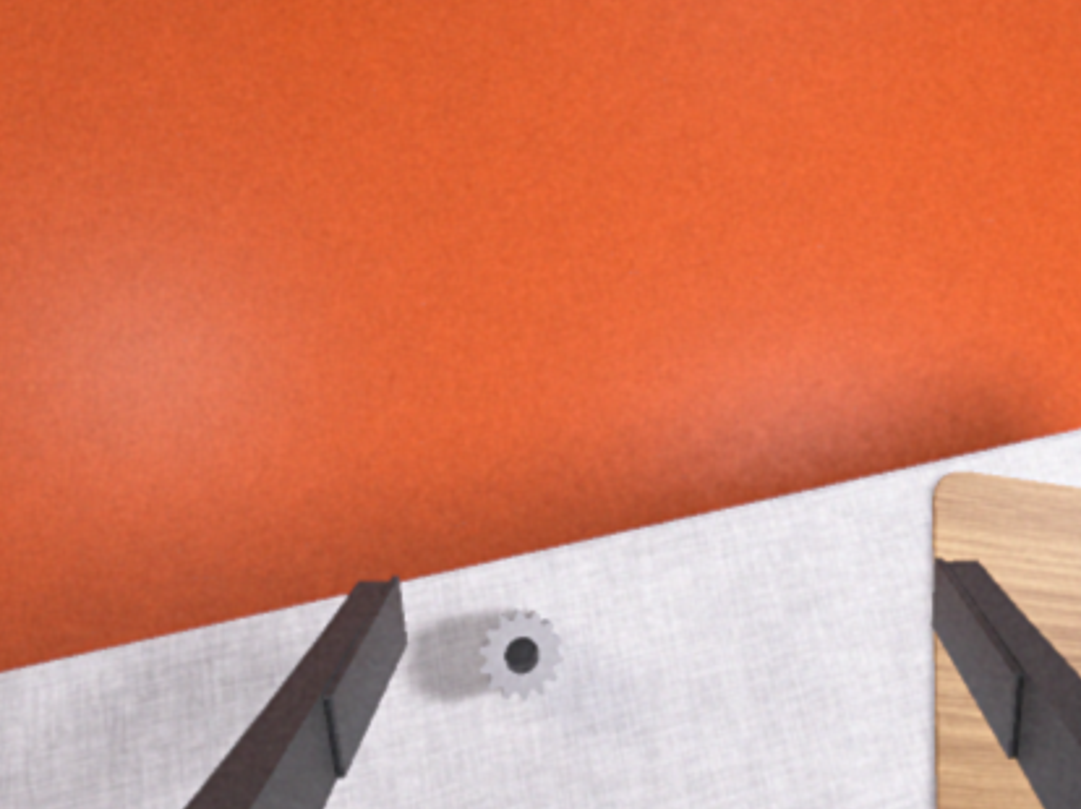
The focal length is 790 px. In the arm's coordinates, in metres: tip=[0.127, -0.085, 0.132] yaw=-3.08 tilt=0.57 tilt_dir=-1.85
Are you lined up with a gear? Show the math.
Gear: pixel (536, 669)
Where the gripper would land: (590, 588)
Offset right in the image ~ -0.018 m
Offset up in the image ~ -0.021 m
Image right, in the arm's axes = (cos(yaw), sin(yaw)) = (cos(-3.08), sin(-3.08)) = (-0.998, -0.062)
Image up, in the arm's axes = (-sin(yaw), cos(yaw)) = (0.062, -0.998)
Move = offset right * image right + offset up * image up = -0.018 * (-0.998, -0.062) + (-0.021) * (0.062, -0.998) = (0.017, 0.022) m
Target = tip + move = (0.127, -0.085) + (0.017, 0.022) = (0.144, -0.063) m
Distance to move = sqrt(0.017**2 + 0.022**2) = 0.028 m
Lined up (within 0.02 m)? 0.028 >= 0.02, so no
